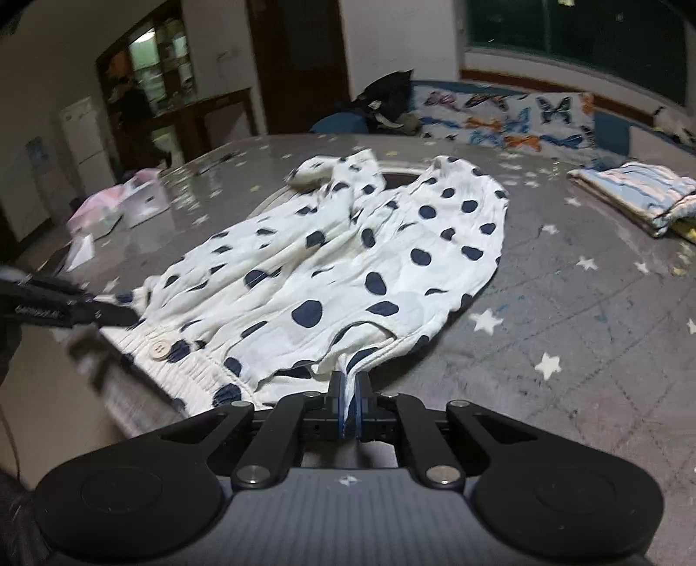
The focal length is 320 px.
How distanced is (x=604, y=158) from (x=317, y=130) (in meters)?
1.548

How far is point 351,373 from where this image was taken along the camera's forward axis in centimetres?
15.5

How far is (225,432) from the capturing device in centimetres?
7.0

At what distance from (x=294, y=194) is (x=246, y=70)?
2455 millimetres

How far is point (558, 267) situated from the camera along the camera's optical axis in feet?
0.809

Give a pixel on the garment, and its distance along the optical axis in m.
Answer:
[348, 261], 0.262 m

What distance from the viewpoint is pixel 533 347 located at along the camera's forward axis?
0.621 feet

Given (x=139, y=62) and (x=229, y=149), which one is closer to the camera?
(x=229, y=149)

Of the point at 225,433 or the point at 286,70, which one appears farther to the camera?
the point at 286,70

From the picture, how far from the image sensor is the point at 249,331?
202 millimetres

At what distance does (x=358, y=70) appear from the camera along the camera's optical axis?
5.720 ft

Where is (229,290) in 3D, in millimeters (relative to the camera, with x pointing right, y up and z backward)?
(-90, 10, -236)

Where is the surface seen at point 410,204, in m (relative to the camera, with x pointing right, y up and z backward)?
(0.065, 0.102, -0.323)

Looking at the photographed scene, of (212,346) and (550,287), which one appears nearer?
(212,346)

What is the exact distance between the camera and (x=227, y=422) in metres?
0.076

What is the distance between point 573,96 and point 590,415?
1.878m

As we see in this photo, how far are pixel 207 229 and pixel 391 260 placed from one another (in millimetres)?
242

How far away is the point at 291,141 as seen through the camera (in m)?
0.672
